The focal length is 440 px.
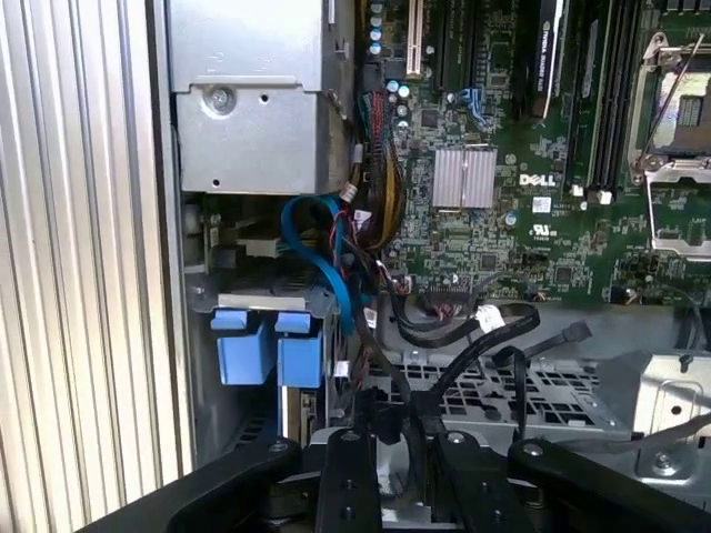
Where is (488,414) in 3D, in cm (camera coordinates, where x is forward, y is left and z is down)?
(29.0, -8.7, 9.5)

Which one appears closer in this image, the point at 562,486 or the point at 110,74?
the point at 562,486

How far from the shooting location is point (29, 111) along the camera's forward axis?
36.7 centimetres

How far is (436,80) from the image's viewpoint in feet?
1.001

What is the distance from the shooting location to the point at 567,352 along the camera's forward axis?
14.18 inches

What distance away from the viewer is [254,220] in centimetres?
26.8

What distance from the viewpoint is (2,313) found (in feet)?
1.341

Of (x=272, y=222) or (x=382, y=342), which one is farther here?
(x=382, y=342)

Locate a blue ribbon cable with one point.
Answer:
[330, 272]

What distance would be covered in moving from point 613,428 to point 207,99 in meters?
0.301

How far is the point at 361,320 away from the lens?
0.254 metres

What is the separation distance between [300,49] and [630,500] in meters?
0.184

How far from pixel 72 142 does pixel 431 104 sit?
0.301m

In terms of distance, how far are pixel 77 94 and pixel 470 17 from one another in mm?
319

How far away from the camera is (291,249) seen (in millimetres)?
274

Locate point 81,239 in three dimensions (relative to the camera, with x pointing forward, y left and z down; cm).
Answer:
(38.6, 24.4, -2.9)

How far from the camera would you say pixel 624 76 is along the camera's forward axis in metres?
0.294

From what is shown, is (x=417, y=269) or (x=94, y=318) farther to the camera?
(x=94, y=318)
